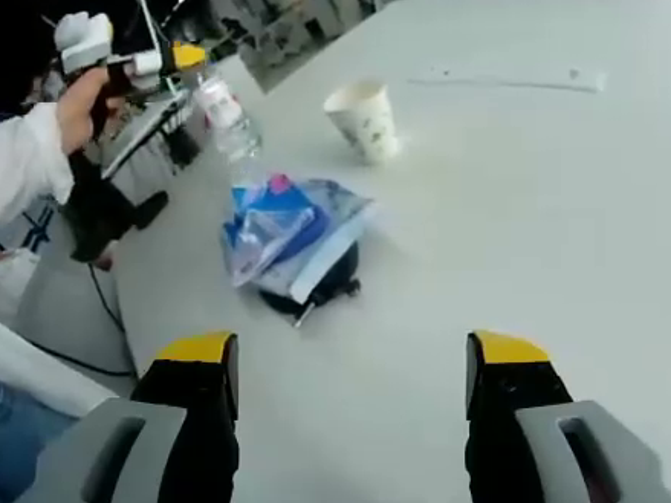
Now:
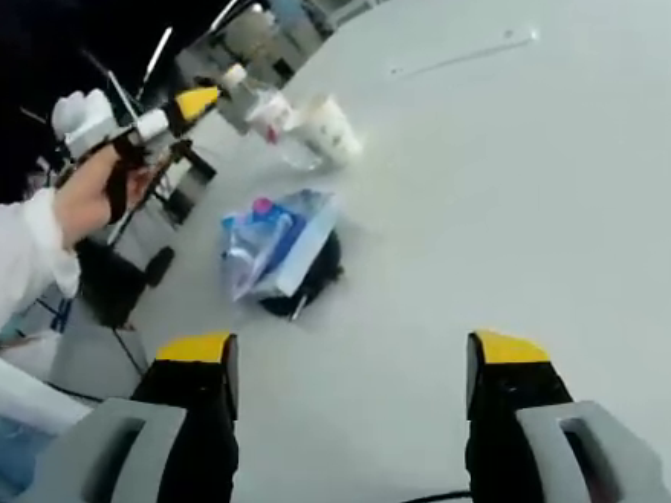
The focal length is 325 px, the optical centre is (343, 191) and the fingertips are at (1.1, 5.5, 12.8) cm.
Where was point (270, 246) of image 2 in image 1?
[285, 238]
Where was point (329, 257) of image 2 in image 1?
[347, 265]
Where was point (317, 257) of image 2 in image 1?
[335, 264]
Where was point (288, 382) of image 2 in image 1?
[281, 388]
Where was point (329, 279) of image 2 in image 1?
[343, 288]
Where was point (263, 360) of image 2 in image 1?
[262, 357]
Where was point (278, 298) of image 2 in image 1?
[286, 300]
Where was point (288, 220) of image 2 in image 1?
[310, 215]
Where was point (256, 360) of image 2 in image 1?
[254, 356]
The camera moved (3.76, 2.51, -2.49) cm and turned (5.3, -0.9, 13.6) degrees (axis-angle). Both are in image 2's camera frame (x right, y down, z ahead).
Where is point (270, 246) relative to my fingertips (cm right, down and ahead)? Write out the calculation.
Match in image 1: (285, 238)
Lens distortion: small
Without the rotation = (285, 238) rotated by (-5.3, 0.9, -13.6) degrees = (306, 281)
Disparity in x = 306 - 270 = 36 px
Pixels from centre = 306 - 343 = -37 px
Depth = (focal length · move right - pixels from centre · move ahead) / disparity = (325 · 3.76 - (-37) · (-2.49)) / 36 = (1222 - 92.13) / 36 = 1129.87 / 36 = 31.4 cm
Right of the camera ≈ -7.3 cm
Down from the camera ≈ 5.4 cm
Offset = (right, down, depth) - fingertips = (-7.3, 5.4, 31.4) - (1.1, 5.5, 12.8) = (-8.4, -0.1, 18.6) cm
Would closing now pinch that exact spot? no
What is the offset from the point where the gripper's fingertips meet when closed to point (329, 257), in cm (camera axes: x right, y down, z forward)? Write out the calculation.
Match in image 1: (347, 265)
Lens distortion: small
Without the rotation = (347, 265) rotated by (-5.3, 0.9, -13.6) degrees = (374, 293)
Disparity in x = 374 - 329 = 45 px
Pixels from centre = 374 - 343 = 31 px
Depth = (focal length · move right - pixels from centre · move ahead) / disparity = (325 · 3.76 - 31 · (-2.49)) / 45 = (1222 - (-77.19)) / 45 = 1299.19 / 45 = 28.9 cm
Right of the camera = (x - centre x) · depth / focal length = (329 - 343) · 28.9 / 325 = -1.2 cm
Down from the camera = (y - centre y) · depth / focal length = (257 - 191) · 28.9 / 325 = 5.9 cm
Offset = (right, down, depth) - fingertips = (-1.2, 5.9, 28.9) - (1.1, 5.5, 12.8) = (-2.3, 0.4, 16.1) cm
Would closing now pinch that exact spot? no
